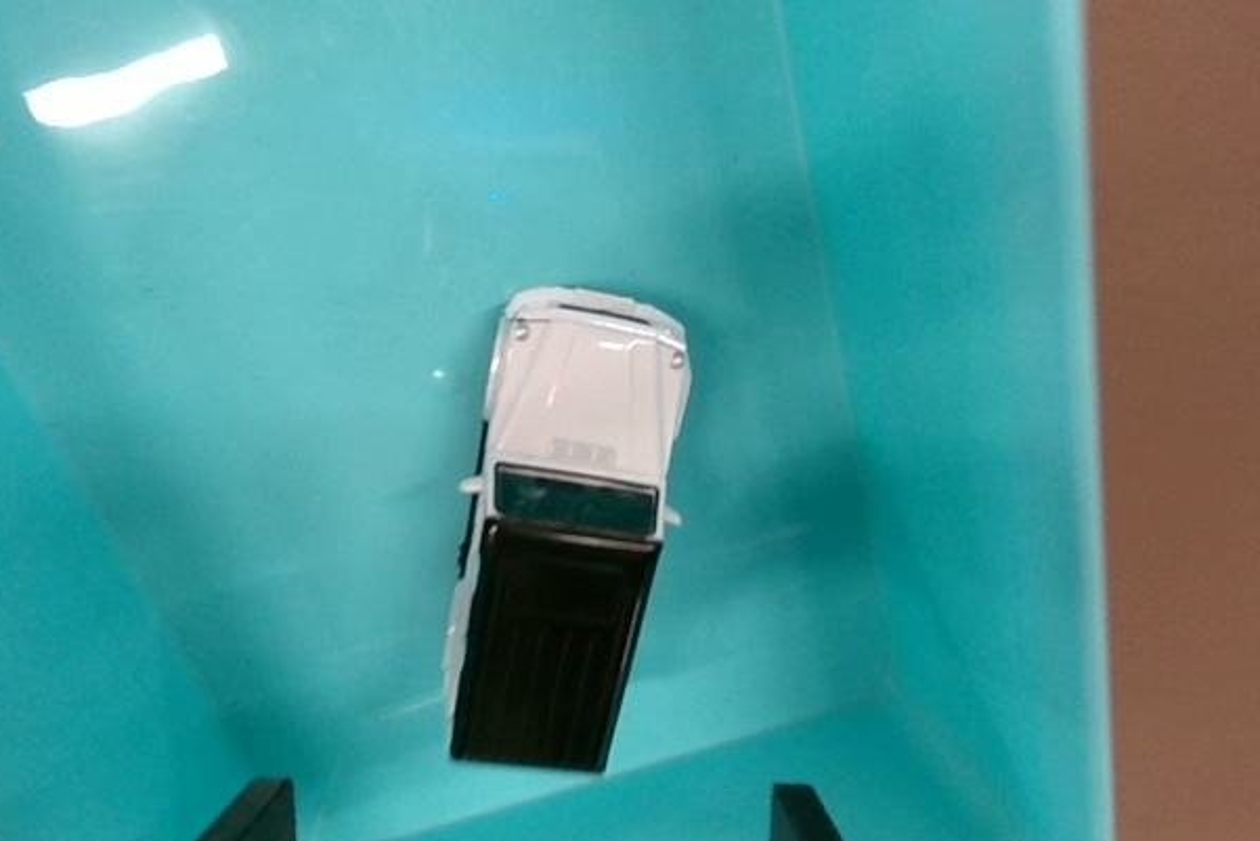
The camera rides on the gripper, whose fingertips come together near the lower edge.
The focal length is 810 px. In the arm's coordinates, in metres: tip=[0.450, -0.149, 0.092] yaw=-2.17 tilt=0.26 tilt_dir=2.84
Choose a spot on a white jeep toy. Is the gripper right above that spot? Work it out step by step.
White jeep toy: pixel (571, 527)
Where the gripper would land: (535, 680)
Error right in the picture ≈ 0.010 m
Error up in the picture ≈ 0.041 m
Picture right, in the arm's axes = (cos(yaw), sin(yaw)) = (cos(-2.17), sin(-2.17)) = (-0.564, -0.826)
Picture up, in the arm's axes = (-sin(yaw), cos(yaw)) = (0.826, -0.564)
Move = error right × picture right + error up × picture up = 0.010 × (-0.564, -0.826) + 0.041 × (0.826, -0.564) = (0.028, -0.031) m
New position = tip + move = (0.450, -0.149) + (0.028, -0.031) = (0.478, -0.180) m
Length of the move = √(0.028² + (-0.031)²) = 0.042 m
Lined up (within 0.02 m)? 0.042 ≥ 0.02, so no
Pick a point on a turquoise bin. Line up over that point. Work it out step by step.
Turquoise bin: pixel (107, 357)
Where the gripper would land: (535, 680)
Error right in the picture ≈ -0.112 m
Error up in the picture ≈ 0.076 m
Picture right, in the arm's axes = (cos(yaw), sin(yaw)) = (cos(-2.17), sin(-2.17)) = (-0.564, -0.826)
Picture up, in the arm's axes = (-sin(yaw), cos(yaw)) = (0.826, -0.564)
Move = error right × picture right + error up × picture up = -0.112 × (-0.564, -0.826) + 0.076 × (0.826, -0.564) = (0.126, 0.050) m
New position = tip + move = (0.450, -0.149) + (0.126, 0.050) = (0.576, -0.099) m
Length of the move = √(0.126² + 0.050²) = 0.136 m
Already lined up (within 0.02 m)? 0.136 ≥ 0.02, so no
